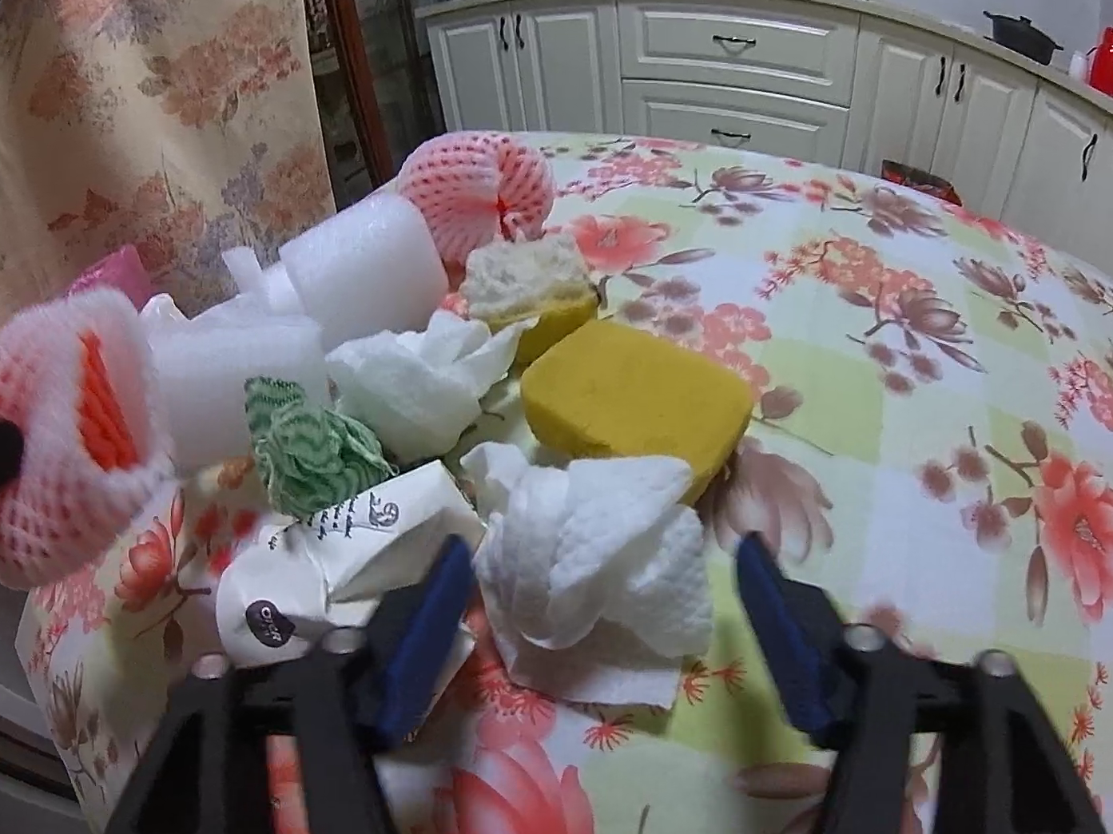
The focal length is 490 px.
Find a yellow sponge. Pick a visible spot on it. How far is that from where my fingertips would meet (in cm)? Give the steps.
Where the fingertips would meet: at (607, 556), depth ≈ 12.9 cm
Yellow sponge: at (613, 390), depth ≈ 15.0 cm
Forward = object depth - fingertip depth = 15.0 - 12.9 = 2.1 cm
Right of the fingertips ≈ 0.2 cm
Down from the fingertips ≈ -4.6 cm
Total distance = √(forward² + right² + down²) = √(2.1² + 0.2² + (-4.6)²) = 5.1 cm
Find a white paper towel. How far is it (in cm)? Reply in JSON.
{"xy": [590, 556], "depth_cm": 10.4}
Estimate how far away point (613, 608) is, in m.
0.111
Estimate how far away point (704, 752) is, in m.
0.110
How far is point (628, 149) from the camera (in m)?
0.374
